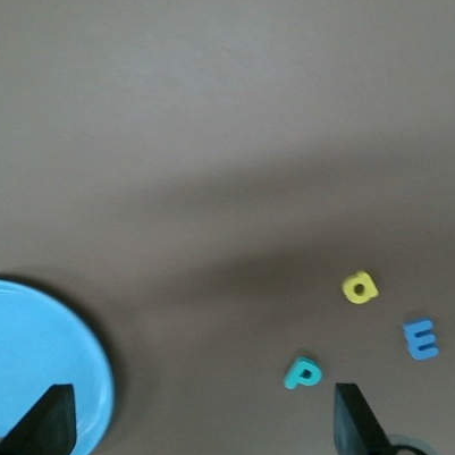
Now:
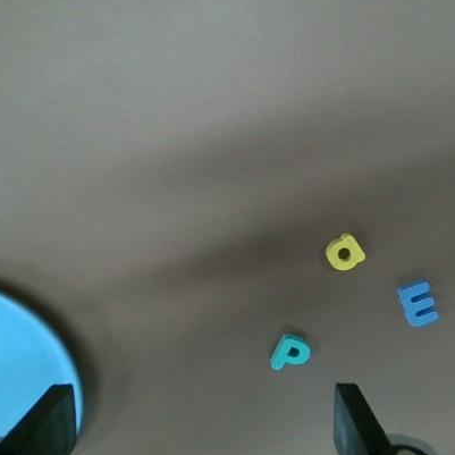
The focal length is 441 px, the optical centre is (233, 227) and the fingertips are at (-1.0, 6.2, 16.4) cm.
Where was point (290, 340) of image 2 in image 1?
[304, 362]
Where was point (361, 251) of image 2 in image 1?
[374, 287]
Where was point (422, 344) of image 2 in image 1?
[422, 377]
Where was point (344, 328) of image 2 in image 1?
[353, 356]
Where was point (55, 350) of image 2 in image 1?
[92, 352]
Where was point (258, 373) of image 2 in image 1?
[272, 391]
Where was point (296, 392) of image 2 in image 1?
[305, 411]
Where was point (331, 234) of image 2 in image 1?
[349, 270]
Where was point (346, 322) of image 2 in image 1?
[356, 351]
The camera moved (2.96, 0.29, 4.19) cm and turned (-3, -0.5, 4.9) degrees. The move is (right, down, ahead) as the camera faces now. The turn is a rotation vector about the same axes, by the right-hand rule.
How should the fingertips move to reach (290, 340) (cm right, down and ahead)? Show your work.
In image 1: (304, 362)
Lens distortion: small
With the camera's turn undone = (304, 362) rotated by (3, 0.5, -4.9) degrees = (317, 331)
Shift in x = 317 - 290 = 27 px
Pixels from centre = 317 - 233 = 84 px
Depth = (focal length × move right - pixels from centre × move ahead) / shift = (441 × 2.96 - 84 × 4.19) / 27 = (1305.36 - 351.96) / 27 = 953.4 / 27 = 35.3 cm
Right of the camera = (x - centre x) × depth / focal length = (290 - 233) × 35.3 / 441 = 4.6 cm
Down from the camera = (y - centre y) × depth / focal length = (340 - 227) × 35.3 / 441 = 9.0 cm
Offset = (right, down, depth) - fingertips = (4.6, 9.0, 35.3) - (-1.0, 6.2, 16.4) = (5.6, 2.8, 18.9) cm
Between the fingers? no
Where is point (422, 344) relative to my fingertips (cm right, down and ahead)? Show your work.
In image 1: (422, 377)
Lens distortion: small
With the camera's turn undone = (422, 377) rotated by (3, 0.5, -4.9) degrees = (435, 336)
Shift in x = 435 - 422 = 13 px
Pixels from centre = 435 - 233 = 202 px
Depth = (focal length × move right - pixels from centre × move ahead) / shift = (441 × 2.96 - 202 × 4.19) / 13 = (1305.36 - 846.38) / 13 = 458.98 / 13 = 35.3 cm
Right of the camera = (x - centre x) × depth / focal length = (422 - 233) × 35.3 / 441 = 15.1 cm
Down from the camera = (y - centre y) × depth / focal length = (344 - 227) × 35.3 / 441 = 9.4 cm
Offset = (right, down, depth) - fingertips = (15.1, 9.4, 35.3) - (-1.0, 6.2, 16.4) = (16.1, 3.2, 18.9) cm
Between the fingers? no
